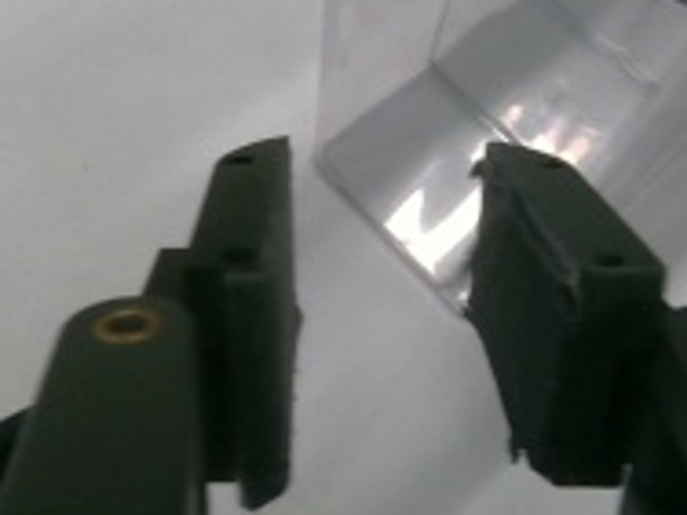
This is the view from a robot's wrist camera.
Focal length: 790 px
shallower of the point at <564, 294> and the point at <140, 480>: point at <140, 480>
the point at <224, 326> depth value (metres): 0.084
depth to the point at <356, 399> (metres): 0.163
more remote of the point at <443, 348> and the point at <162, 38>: point at <162, 38>
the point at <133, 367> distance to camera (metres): 0.073
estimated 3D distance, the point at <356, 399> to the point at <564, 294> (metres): 0.087
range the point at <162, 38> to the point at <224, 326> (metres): 0.136
